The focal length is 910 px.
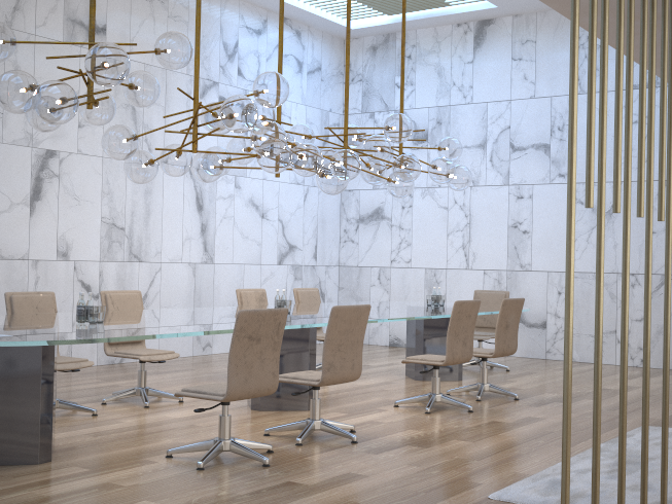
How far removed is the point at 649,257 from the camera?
3.03 meters

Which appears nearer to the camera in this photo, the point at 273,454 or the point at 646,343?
the point at 646,343

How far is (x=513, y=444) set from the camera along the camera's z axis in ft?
21.8

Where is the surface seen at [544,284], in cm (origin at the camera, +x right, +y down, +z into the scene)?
(298, 46, 1297)

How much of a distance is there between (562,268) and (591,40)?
34.8ft

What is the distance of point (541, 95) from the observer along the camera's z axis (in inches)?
515

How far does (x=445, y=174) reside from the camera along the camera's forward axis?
9.28 m

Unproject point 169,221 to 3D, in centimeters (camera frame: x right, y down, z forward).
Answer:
(-216, -39, 1188)

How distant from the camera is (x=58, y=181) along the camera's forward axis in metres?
10.5

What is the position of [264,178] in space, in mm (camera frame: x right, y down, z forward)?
(-1045, -1085, 13463)

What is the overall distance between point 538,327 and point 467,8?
473 centimetres

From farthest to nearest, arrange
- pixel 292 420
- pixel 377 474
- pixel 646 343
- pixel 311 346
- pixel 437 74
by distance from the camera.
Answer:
pixel 437 74
pixel 311 346
pixel 292 420
pixel 377 474
pixel 646 343

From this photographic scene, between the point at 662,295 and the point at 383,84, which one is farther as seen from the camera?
the point at 383,84

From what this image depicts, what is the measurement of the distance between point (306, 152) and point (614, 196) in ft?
16.0

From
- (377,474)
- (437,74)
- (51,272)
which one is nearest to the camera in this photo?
(377,474)

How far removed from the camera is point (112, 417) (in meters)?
7.45

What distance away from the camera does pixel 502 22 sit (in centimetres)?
1345

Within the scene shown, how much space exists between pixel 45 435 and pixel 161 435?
3.70 ft

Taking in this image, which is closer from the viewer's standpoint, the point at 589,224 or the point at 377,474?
the point at 377,474

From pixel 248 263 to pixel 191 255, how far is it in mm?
1165

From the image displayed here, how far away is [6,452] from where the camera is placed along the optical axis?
18.5ft

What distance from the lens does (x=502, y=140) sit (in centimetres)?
1341

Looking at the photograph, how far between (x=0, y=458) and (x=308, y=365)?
117 inches
